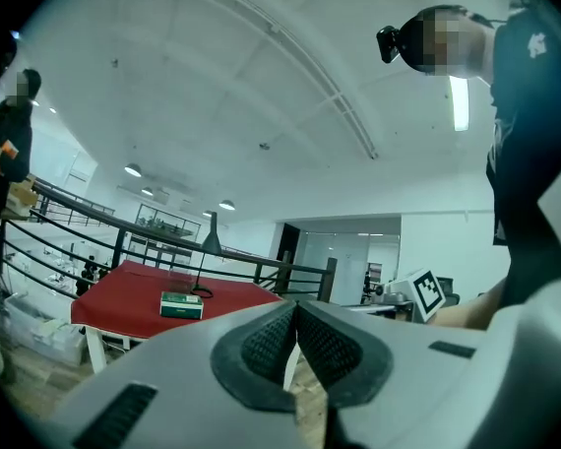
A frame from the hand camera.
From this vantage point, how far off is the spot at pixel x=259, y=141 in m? approximately 3.56m
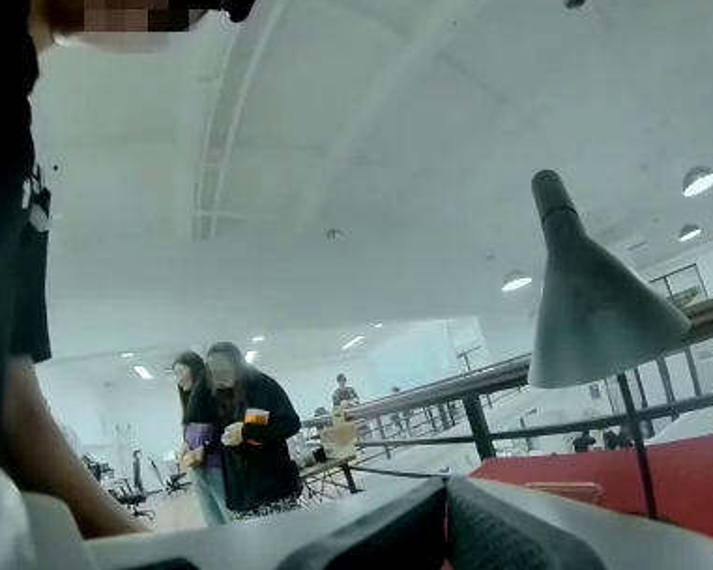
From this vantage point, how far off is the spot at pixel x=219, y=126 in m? approximately 2.58m
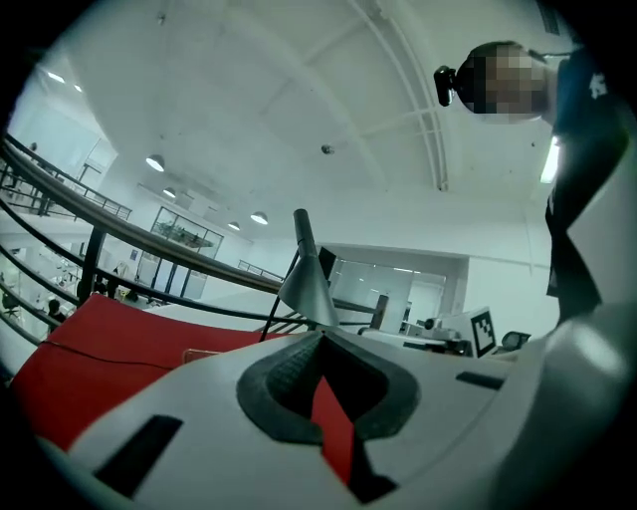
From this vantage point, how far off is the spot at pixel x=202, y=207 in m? approximately 5.19m
